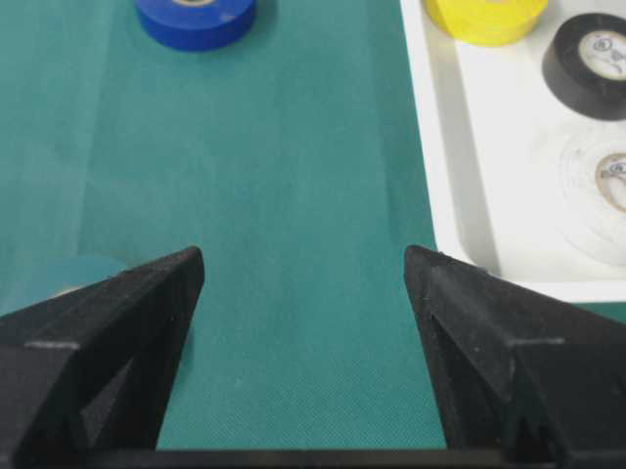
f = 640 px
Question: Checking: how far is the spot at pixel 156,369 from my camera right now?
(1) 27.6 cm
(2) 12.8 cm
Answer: (2) 12.8 cm

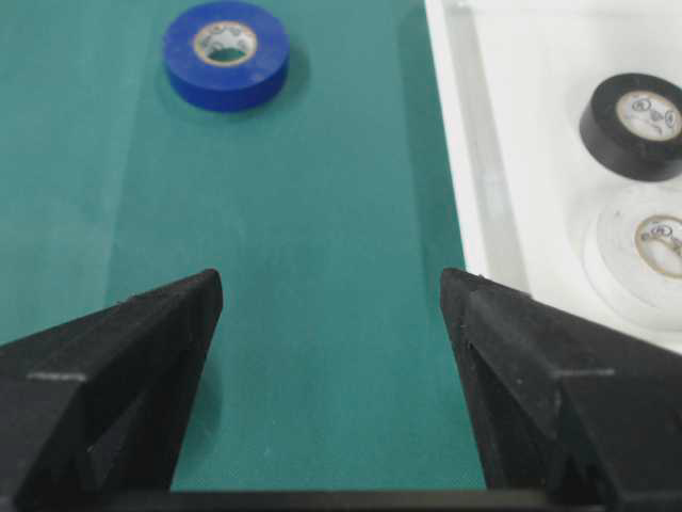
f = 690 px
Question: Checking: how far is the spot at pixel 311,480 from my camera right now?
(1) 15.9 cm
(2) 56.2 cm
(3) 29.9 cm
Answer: (3) 29.9 cm

